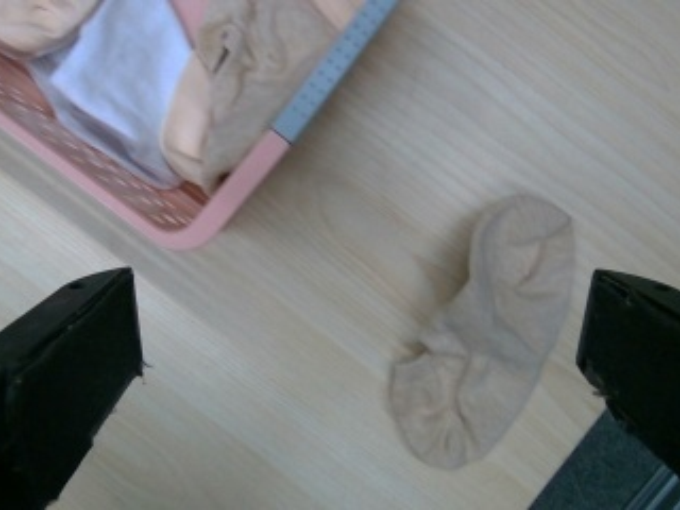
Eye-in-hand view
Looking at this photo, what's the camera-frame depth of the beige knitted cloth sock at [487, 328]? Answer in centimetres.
Roughly 27.6 cm.
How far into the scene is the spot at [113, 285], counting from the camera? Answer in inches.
Roughly 3.1 in.
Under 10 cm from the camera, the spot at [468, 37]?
Nope.
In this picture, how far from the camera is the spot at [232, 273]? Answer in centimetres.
Roughly 27.0 cm.
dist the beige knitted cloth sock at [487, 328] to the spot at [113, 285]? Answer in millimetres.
Roughly 236 mm.
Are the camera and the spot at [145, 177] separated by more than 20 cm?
Yep.
